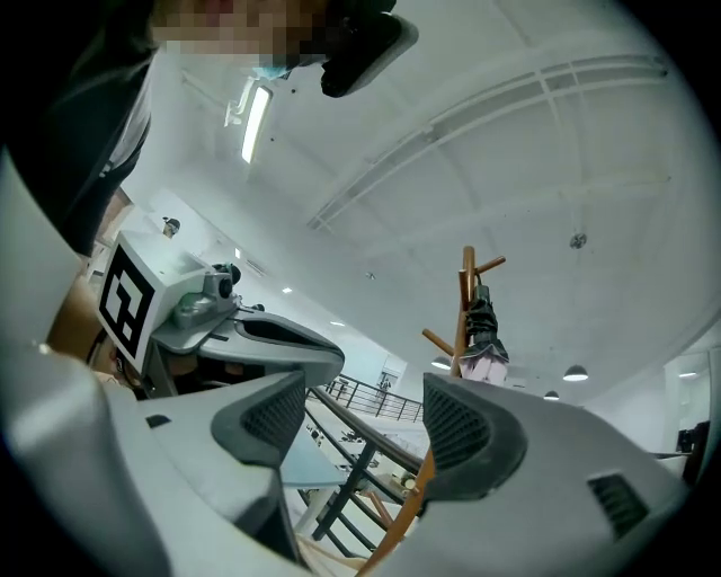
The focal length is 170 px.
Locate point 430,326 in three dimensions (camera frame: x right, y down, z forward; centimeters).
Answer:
(199.9, 109.6, 462.9)

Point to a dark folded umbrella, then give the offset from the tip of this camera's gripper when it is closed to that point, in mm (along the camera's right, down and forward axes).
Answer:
[483,317], offset (257, 6, 195)

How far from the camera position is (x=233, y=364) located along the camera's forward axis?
0.281 ft

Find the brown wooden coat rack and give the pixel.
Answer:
(464,272)

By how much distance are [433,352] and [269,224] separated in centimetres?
592.1

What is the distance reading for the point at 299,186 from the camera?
2684 millimetres

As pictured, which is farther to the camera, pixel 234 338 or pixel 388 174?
pixel 388 174

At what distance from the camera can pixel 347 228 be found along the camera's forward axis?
3.331 meters

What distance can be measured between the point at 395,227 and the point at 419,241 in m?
0.490

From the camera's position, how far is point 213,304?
0.103 meters

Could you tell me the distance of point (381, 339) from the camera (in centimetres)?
457.1

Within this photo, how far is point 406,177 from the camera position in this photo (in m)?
1.975

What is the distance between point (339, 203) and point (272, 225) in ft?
5.000

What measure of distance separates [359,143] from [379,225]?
142.8 cm

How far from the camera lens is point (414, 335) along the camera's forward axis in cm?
494.5

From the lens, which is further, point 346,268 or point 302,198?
point 346,268

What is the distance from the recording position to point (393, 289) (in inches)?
170.52

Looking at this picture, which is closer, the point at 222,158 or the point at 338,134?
the point at 338,134

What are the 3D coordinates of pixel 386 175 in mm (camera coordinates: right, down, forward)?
(321, -1415, 1893)
